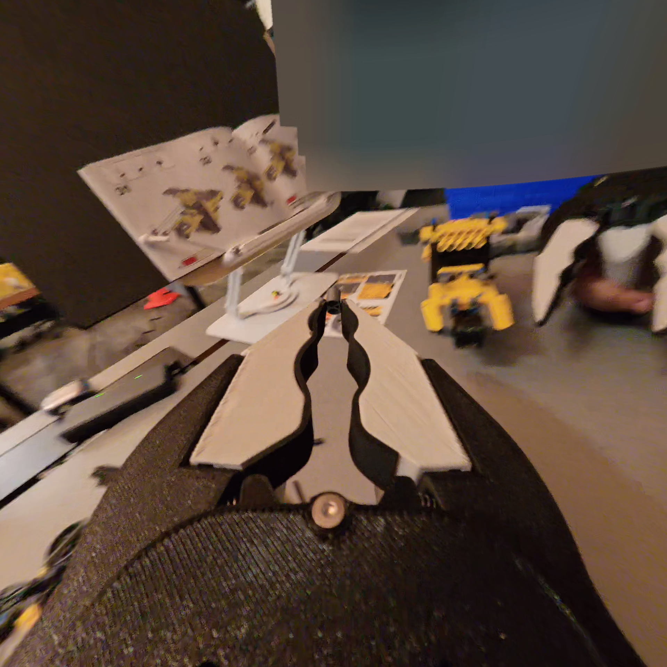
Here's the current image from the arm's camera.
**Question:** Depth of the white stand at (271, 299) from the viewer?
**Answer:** 51.3 cm.

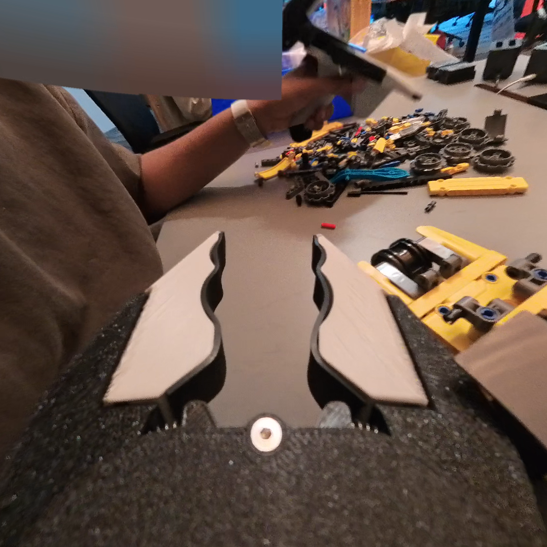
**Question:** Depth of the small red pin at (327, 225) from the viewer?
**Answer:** 30.2 cm.

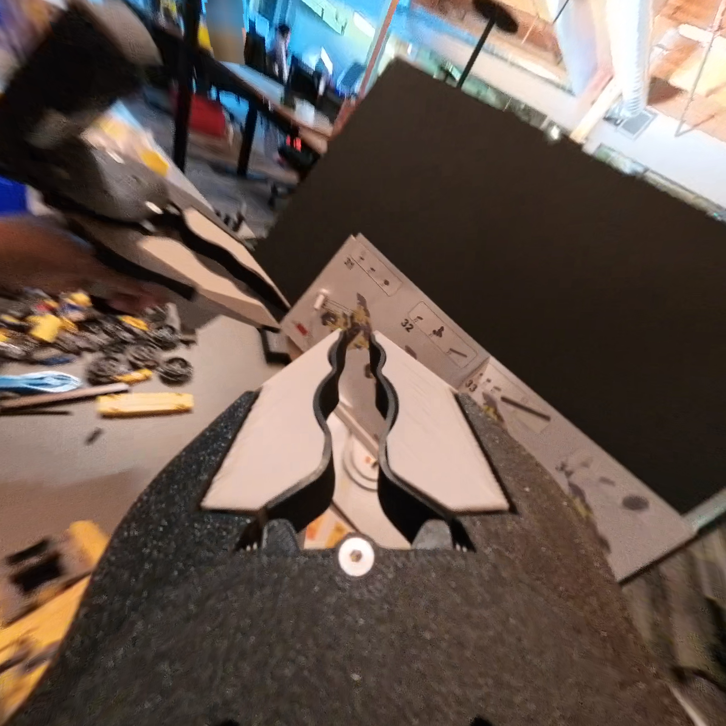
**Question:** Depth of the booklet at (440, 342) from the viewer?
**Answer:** 27.4 cm.

